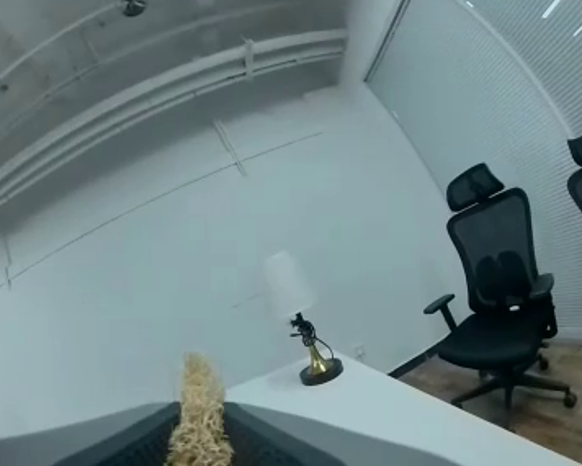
Q1. Which lies at a shorter distance from the camera: the spot at pixel (98, 242) or the spot at pixel (416, 129)?
A1. spot at pixel (98, 242)

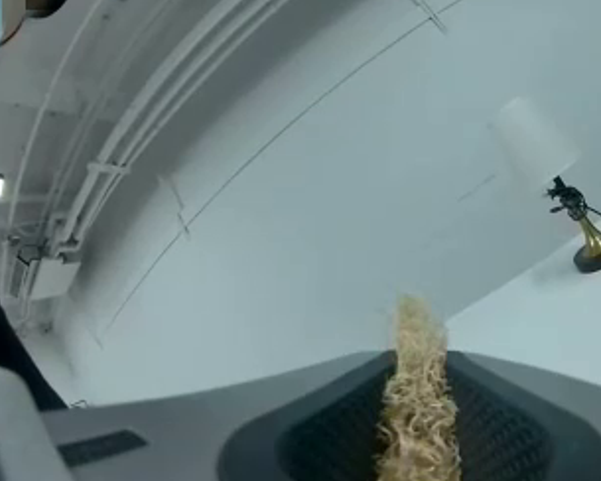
Q2. Which lies at a shorter distance from the camera: the spot at pixel (363, 2) or the spot at pixel (280, 351)?
A2. spot at pixel (363, 2)

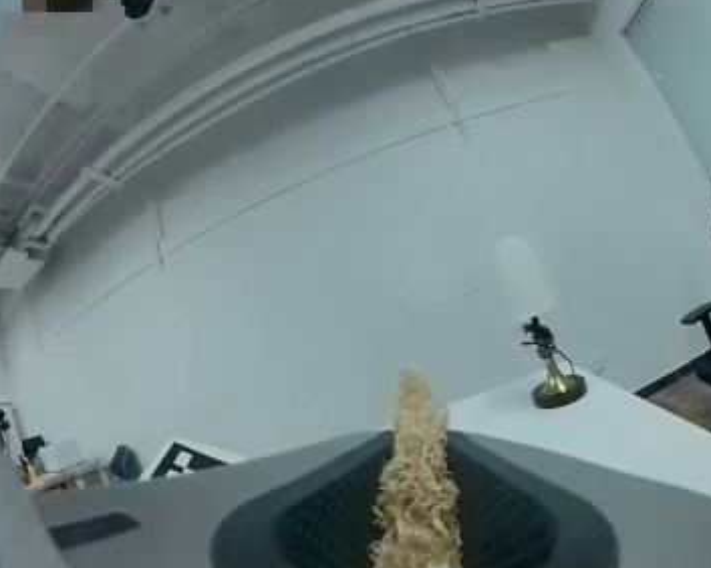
Q3. Which lies at a shorter distance from the camera: the spot at pixel (687, 170) or the spot at pixel (633, 462)?
A3. spot at pixel (633, 462)

